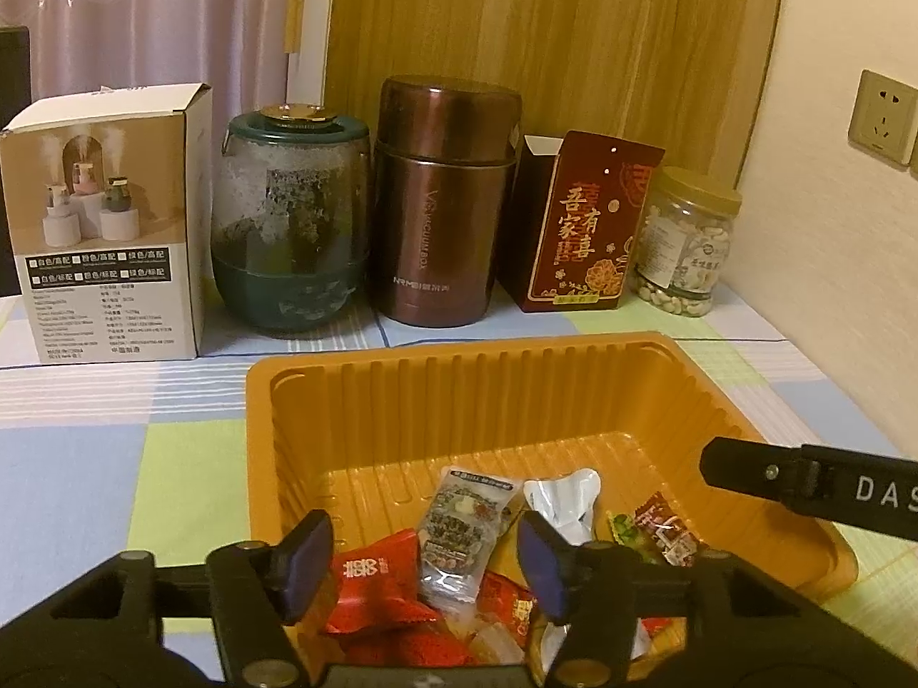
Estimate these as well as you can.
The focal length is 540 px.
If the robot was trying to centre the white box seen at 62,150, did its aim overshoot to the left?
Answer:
no
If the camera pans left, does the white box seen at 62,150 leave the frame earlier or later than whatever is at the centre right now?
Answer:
later
